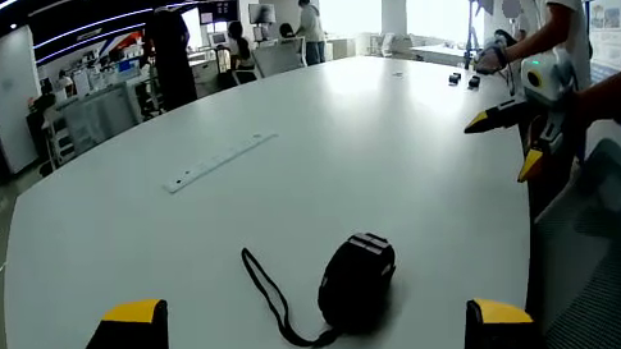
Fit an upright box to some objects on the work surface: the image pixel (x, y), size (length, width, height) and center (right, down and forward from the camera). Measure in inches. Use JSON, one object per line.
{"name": "black tape measure", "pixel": [354, 293], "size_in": [5.0, 2.1, 3.2], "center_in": [0.5, 4.3, 8.8]}

